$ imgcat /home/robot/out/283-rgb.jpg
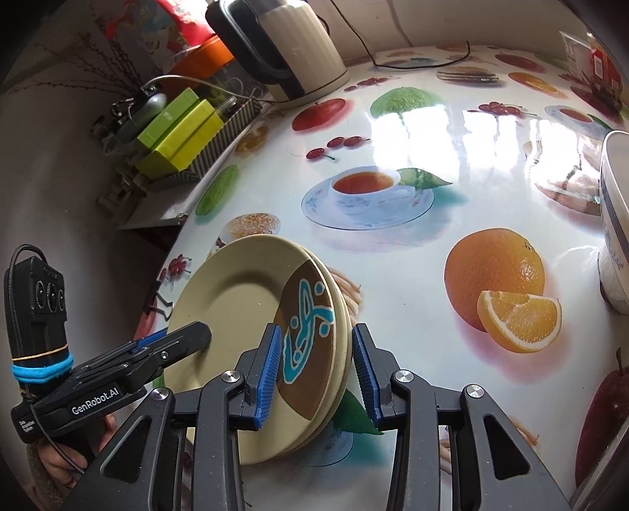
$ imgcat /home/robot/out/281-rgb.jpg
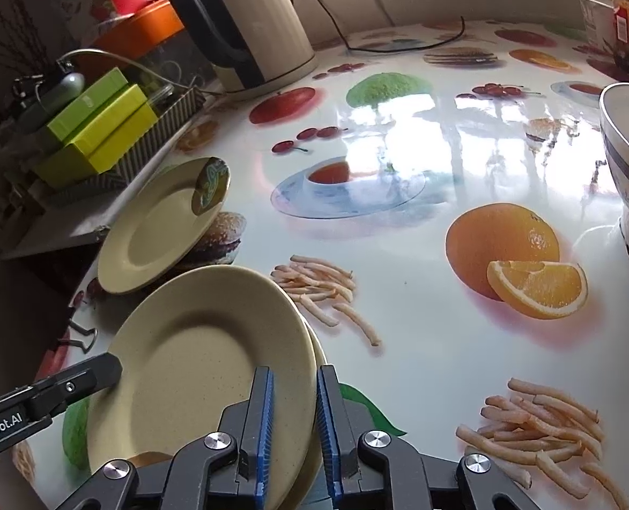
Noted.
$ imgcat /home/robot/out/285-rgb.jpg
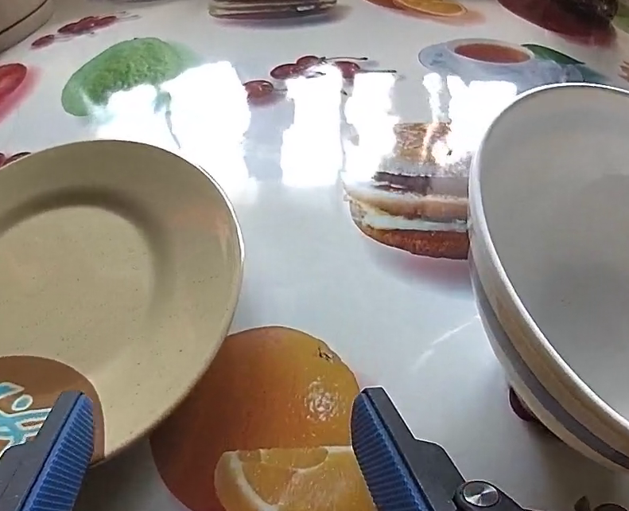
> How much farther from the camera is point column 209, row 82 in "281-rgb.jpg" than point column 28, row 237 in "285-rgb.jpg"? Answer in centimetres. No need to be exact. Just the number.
42
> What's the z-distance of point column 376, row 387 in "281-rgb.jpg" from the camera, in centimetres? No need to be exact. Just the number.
13
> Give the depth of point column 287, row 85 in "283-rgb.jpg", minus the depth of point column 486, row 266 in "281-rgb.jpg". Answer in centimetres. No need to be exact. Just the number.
15
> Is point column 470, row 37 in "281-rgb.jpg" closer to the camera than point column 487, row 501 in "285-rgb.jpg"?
No
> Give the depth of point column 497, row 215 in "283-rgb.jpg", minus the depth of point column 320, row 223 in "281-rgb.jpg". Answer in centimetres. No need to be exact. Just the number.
-9
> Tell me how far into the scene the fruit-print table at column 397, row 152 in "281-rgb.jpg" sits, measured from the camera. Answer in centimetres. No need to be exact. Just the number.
23
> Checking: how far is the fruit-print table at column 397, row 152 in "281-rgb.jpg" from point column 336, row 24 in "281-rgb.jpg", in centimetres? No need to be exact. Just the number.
44
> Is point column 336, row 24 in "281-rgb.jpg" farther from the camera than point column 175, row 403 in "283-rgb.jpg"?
Yes
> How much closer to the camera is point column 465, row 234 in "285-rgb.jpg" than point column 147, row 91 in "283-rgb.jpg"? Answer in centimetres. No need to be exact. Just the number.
12
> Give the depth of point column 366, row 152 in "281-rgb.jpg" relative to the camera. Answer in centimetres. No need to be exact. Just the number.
24
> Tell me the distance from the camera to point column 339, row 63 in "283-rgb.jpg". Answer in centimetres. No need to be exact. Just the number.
29
